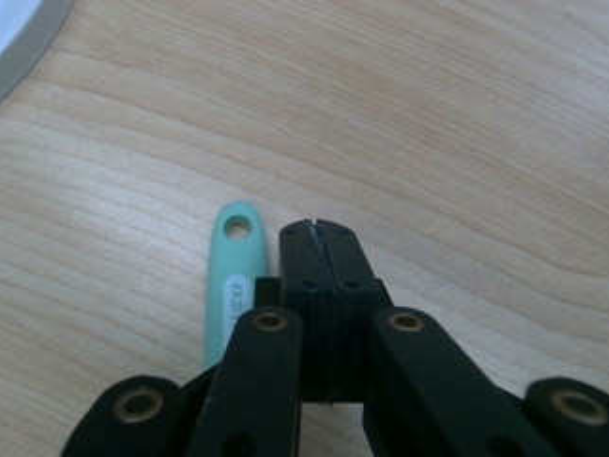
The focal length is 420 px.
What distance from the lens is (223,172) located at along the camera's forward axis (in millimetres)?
129

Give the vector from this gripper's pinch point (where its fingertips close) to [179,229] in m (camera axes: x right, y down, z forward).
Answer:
(-0.039, -0.006, 0.009)

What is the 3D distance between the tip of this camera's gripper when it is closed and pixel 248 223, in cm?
2.1

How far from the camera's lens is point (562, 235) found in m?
0.130

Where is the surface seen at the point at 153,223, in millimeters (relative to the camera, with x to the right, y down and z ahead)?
(-46, -1, 122)

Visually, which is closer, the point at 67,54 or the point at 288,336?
the point at 288,336

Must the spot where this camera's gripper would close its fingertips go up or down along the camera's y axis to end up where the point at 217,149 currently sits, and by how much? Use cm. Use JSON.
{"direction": "up", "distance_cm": 3.2}

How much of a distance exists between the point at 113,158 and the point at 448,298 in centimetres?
11.0

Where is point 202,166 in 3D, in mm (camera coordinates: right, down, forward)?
(-32, -20, 129)

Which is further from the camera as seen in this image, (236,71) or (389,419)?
(236,71)

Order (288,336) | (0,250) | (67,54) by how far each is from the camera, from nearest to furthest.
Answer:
(288,336), (0,250), (67,54)

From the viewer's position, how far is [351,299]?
0.249ft

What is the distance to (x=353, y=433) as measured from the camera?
0.349ft

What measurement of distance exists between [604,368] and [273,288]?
96 millimetres

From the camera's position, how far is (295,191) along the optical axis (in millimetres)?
128

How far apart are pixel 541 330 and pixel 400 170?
6.1 cm

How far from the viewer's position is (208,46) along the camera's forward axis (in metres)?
0.145

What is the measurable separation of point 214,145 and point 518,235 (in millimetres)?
98

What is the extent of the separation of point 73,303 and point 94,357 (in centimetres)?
1.6

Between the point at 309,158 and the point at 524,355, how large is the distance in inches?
3.28

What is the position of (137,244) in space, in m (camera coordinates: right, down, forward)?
(-0.049, 0.005, 0.119)

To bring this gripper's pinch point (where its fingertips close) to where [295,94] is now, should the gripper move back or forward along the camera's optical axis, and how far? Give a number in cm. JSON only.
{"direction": "forward", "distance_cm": 2.8}

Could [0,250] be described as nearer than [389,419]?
No

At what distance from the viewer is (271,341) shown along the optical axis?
2.55 inches

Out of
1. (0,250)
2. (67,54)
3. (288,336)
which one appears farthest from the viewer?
(67,54)

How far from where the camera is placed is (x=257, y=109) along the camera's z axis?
13.7cm

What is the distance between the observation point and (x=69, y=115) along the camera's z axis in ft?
0.432
